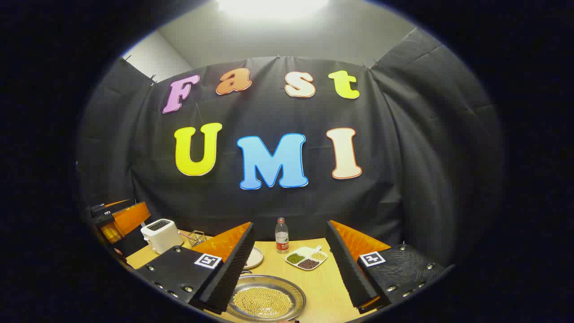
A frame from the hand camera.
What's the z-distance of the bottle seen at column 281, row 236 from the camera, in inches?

about 22.6 in

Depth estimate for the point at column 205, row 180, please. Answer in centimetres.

about 69.2 cm

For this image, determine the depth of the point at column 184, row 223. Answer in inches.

about 25.4 in

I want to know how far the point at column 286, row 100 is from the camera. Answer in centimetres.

about 72.3 cm

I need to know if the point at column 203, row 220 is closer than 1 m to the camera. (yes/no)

yes

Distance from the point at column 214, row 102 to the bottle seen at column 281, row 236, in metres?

about 0.887 m

